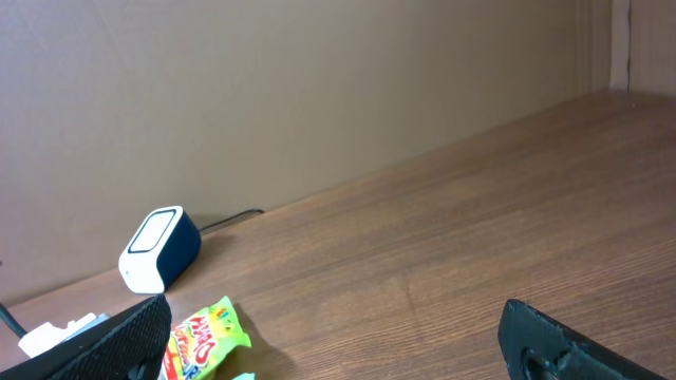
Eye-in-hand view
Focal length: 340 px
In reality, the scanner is 13.8 centimeters wide.
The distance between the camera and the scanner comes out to 50.5 centimeters.
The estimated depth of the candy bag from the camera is 34.6 centimeters.
